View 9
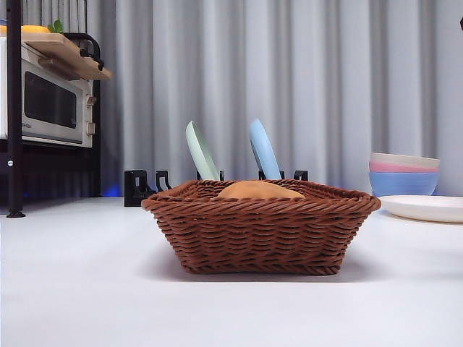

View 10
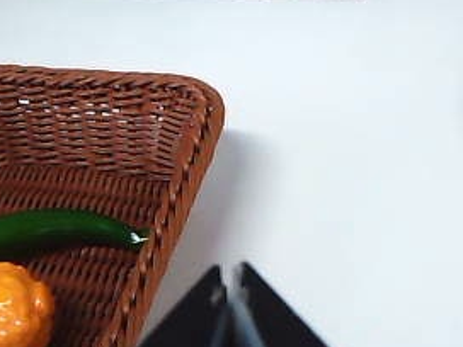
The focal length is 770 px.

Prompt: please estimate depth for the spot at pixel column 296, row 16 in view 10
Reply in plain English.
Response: The depth is 56.9 cm.

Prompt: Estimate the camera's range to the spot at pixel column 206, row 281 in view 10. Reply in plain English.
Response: It's 12.1 cm away.

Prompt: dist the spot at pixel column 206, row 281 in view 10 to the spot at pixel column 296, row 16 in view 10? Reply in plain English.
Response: About 47.1 cm, straight-line.

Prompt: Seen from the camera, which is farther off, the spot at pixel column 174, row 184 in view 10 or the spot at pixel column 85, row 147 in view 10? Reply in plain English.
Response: I think the spot at pixel column 85, row 147 in view 10.

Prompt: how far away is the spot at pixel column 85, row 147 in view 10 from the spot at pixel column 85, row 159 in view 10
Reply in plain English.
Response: Close to 0.8 cm.

